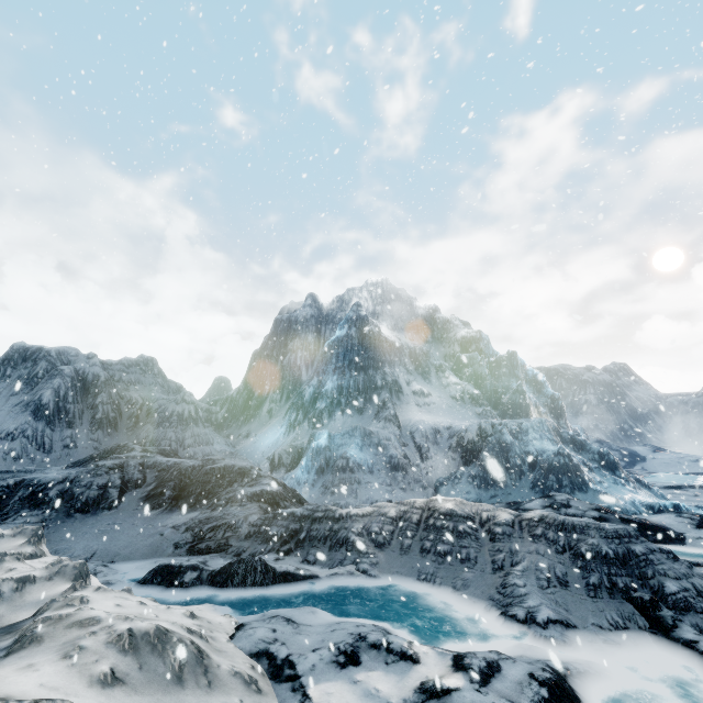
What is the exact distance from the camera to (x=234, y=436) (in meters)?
40.9

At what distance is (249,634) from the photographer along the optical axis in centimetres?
577

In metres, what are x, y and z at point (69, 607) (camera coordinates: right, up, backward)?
(-4.23, -3.85, -5.27)

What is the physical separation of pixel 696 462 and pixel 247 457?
216 feet

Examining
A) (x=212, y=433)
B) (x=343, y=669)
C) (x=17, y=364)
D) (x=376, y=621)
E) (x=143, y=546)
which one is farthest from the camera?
(x=212, y=433)

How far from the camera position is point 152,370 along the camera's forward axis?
36.0m

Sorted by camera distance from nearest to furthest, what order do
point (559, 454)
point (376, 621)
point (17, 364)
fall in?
point (376, 621) → point (559, 454) → point (17, 364)

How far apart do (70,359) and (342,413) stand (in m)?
23.8

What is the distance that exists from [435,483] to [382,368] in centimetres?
1552

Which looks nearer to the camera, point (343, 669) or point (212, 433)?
point (343, 669)

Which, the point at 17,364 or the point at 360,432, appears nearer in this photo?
the point at 360,432

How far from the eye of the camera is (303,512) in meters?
11.9

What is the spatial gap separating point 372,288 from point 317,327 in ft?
35.3

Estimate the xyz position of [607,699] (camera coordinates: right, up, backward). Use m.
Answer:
(3.65, -4.94, -5.00)

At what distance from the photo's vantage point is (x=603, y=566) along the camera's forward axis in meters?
7.73

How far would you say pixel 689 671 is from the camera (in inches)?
218

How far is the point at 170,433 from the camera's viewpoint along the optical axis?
1125 inches

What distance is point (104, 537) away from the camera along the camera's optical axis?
36.5 feet

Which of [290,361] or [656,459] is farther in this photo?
[656,459]

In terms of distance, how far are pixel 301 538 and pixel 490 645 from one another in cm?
610

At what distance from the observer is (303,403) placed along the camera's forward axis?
3475 centimetres

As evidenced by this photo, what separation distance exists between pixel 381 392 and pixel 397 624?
89.2ft

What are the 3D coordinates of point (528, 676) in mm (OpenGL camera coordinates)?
(2340, -4282, -4637)
